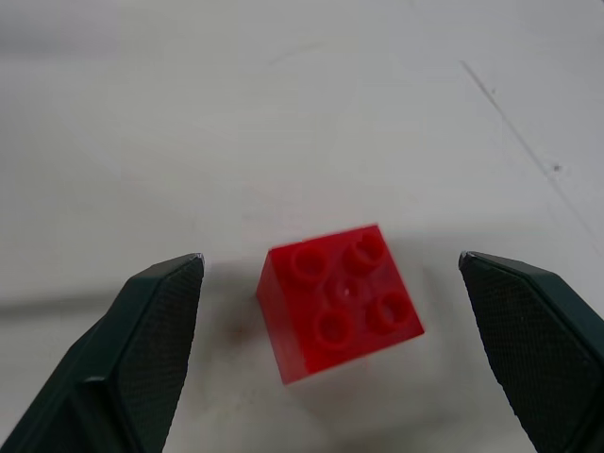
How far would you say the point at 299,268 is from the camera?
0.093 metres

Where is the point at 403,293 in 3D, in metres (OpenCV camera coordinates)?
(0.026, 0.017, 0.090)

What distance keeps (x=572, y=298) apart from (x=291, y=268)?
0.187 ft

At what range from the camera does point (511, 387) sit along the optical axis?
3.12 inches

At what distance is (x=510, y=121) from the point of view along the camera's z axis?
0.185m

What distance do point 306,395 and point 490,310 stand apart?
0.054m

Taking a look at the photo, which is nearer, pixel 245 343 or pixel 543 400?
pixel 543 400

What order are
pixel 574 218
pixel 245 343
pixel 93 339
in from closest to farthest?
1. pixel 93 339
2. pixel 245 343
3. pixel 574 218

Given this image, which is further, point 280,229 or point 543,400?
point 280,229

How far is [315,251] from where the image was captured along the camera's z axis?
94mm

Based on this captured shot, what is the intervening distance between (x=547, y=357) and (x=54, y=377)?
0.274ft

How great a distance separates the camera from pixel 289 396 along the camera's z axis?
0.103 metres

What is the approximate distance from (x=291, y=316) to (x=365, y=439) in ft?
0.143

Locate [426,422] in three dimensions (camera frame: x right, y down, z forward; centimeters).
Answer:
(3.4, 5.1, 9.7)

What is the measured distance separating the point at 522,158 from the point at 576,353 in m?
0.140

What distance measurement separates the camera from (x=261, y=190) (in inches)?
5.32

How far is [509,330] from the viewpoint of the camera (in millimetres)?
80

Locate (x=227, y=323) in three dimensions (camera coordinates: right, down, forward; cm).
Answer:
(-2.0, 2.9, 11.0)

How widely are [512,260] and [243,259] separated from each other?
7.6 cm

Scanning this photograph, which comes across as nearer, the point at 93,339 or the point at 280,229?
the point at 93,339

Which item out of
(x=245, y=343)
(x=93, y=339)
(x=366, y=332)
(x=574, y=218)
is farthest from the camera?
(x=574, y=218)

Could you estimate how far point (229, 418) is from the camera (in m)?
0.098

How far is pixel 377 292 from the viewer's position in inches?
3.65
